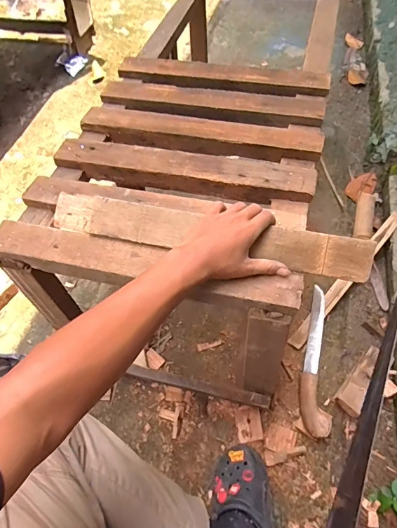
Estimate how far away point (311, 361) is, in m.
0.873
